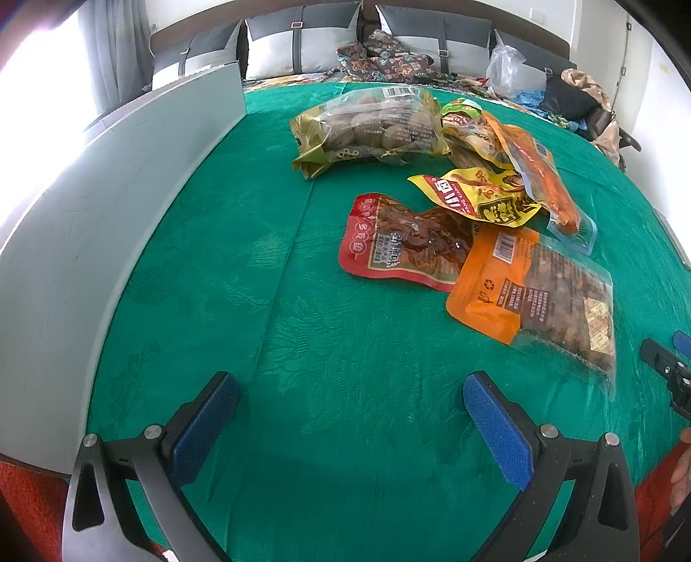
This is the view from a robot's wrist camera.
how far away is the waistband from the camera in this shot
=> not in this picture
Locate the green tablecloth and estimate the distance from the camera (mm).
=> (x=302, y=346), 124 mm
Need depth of the yellow packet at (x=480, y=197) from the camera.
=> 160 mm
Let me know the depth of the red packet at (x=401, y=246).
=> 144 mm
